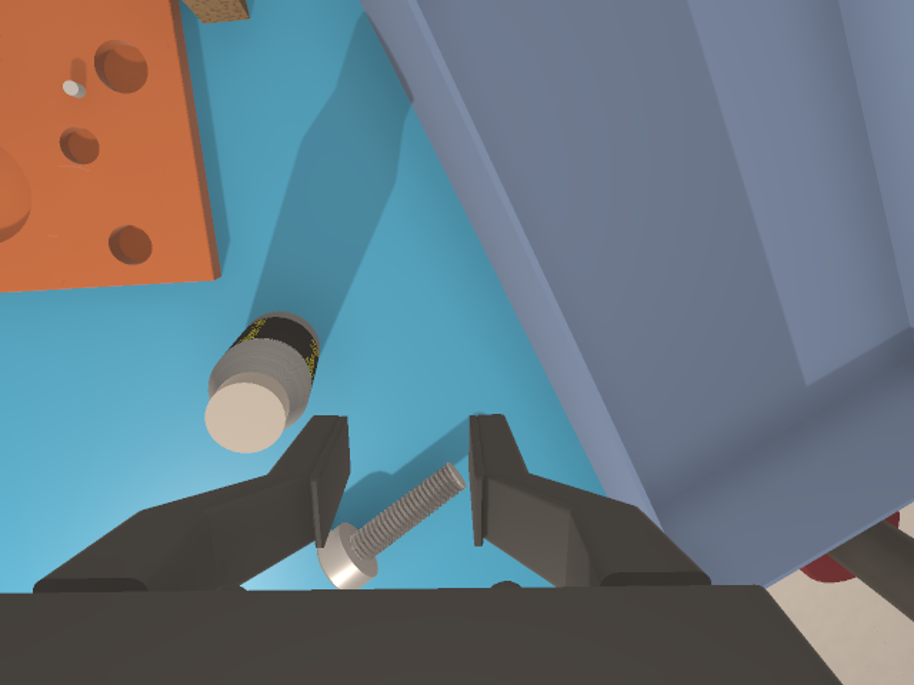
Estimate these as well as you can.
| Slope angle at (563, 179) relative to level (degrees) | 0 |
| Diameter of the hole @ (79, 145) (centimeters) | 1.7 |
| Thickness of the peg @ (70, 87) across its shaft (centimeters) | 0.6 |
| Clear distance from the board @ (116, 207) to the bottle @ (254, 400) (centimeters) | 2.9 |
